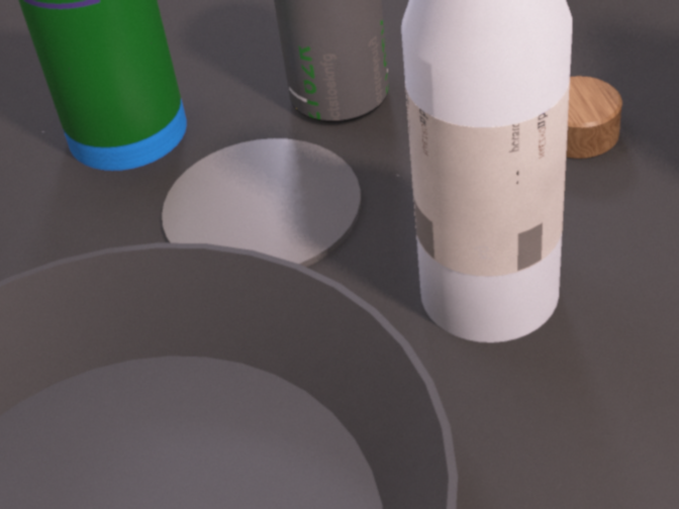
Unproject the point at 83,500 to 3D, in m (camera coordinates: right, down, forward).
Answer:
(-0.098, 0.094, 0.438)

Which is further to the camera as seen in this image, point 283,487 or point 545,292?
point 545,292

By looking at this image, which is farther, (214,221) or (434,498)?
(214,221)

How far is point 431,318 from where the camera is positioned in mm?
491

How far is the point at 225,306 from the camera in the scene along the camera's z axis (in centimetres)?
47.5

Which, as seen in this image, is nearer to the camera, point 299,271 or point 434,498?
point 434,498

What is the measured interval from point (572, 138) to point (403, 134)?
0.285ft

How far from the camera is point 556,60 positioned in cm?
39.0

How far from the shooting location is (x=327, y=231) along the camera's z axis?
53.1cm

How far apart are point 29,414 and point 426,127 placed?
0.667ft

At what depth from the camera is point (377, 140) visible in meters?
0.581

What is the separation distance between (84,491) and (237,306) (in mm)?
95

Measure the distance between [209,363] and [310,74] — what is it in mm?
168

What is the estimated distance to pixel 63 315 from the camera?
478mm

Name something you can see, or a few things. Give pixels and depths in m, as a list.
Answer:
- cylinder (592,117): 0.543 m
- coaster (266,200): 0.551 m

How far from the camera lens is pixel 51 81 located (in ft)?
1.833

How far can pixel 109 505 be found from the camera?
0.435 m

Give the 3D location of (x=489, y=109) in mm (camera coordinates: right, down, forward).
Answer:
(52, -50, 393)
